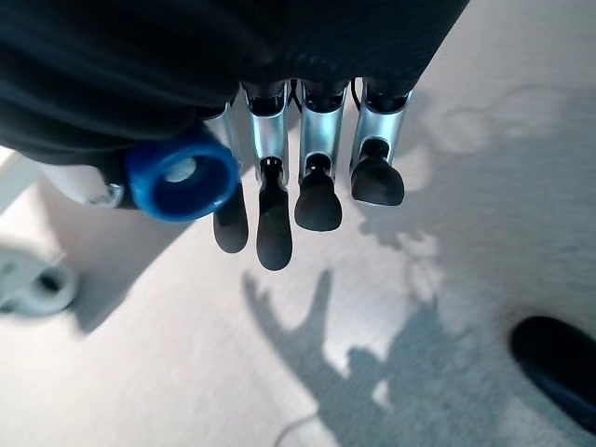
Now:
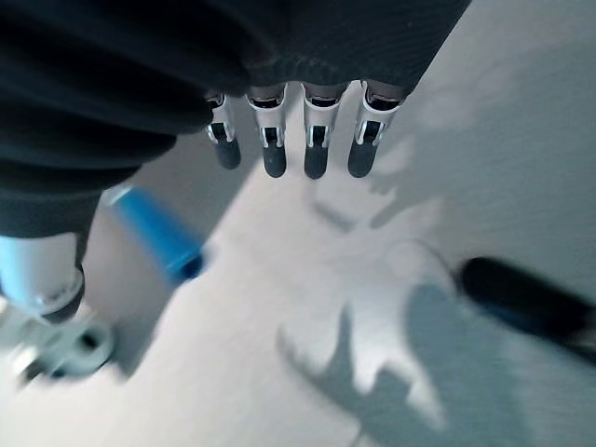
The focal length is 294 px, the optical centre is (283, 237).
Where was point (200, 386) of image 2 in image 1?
[161, 367]
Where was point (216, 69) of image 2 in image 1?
on the gripper
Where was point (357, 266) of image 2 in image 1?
[382, 284]
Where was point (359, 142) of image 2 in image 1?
on the gripper
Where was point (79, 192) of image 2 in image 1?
on the gripper
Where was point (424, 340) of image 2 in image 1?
[440, 395]
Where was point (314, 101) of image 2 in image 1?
on the gripper
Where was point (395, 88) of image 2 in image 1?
on the gripper
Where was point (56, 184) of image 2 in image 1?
on the gripper
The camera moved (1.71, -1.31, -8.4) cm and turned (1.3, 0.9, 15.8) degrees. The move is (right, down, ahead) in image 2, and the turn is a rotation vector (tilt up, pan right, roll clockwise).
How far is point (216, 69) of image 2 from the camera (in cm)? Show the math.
In image 1: it moves with the camera, so can't triangulate
Depth by eye ≈ 6.1 cm
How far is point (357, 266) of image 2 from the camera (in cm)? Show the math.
In image 1: (382, 284)
Lens distortion: small
Without the rotation = (382, 284) rotated by (-1.3, -0.9, -15.8) degrees = (387, 262)
Parallax in x = 387 − 357 = 30 px
Pixels from centre = 387 − 283 = 104 px
Depth = (focal length × move right − pixels from centre × move ahead) / parallax = (294 × 1.71 − 104 × (-8.4)) / 30 = (502.74 − (-873.6)) / 30 = 1376.34 / 30 = 45.9 cm
